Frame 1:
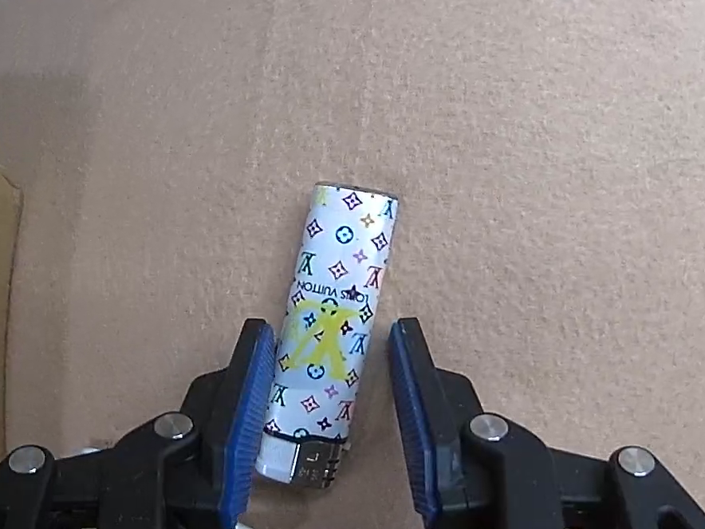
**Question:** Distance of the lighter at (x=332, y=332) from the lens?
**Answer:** 11.6 cm

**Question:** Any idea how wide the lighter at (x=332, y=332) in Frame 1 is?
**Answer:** 2.2 cm

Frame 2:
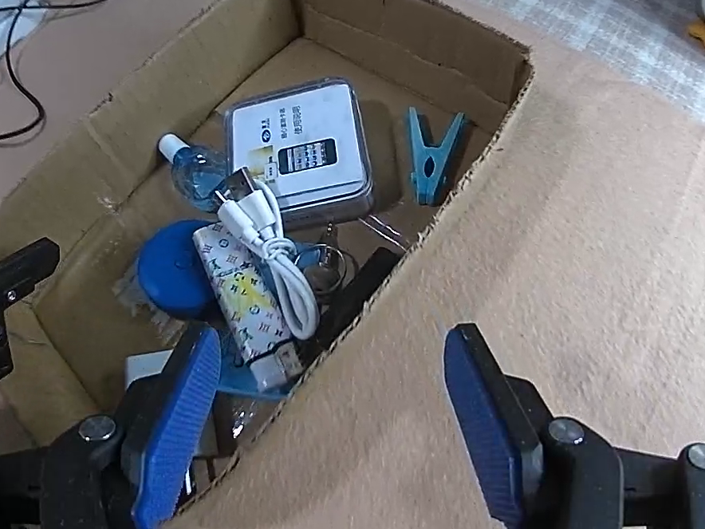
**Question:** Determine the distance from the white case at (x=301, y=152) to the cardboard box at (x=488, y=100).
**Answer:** 10.2 cm

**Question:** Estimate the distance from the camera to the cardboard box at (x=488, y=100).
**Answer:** 24.5 cm

